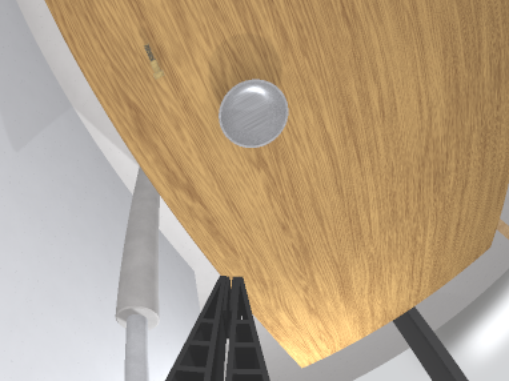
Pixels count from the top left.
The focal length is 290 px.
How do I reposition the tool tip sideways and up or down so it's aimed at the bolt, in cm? left: 10.9 centimetres, up: 9.9 centimetres
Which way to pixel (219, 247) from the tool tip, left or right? left
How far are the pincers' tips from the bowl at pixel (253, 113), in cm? 29.2 centimetres
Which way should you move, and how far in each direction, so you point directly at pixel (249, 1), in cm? right: 0.2 centimetres, up: 17.3 centimetres
